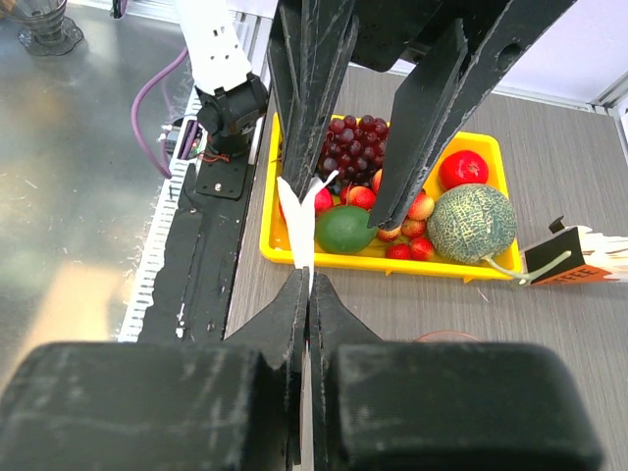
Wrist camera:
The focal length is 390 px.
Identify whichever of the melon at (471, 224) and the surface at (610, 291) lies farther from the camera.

The surface at (610, 291).

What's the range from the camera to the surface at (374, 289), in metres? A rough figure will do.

About 0.56 m.

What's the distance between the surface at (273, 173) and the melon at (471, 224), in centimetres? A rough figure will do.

About 28 cm.

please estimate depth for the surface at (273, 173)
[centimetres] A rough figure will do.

About 55 cm.

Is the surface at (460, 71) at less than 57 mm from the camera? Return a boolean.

False

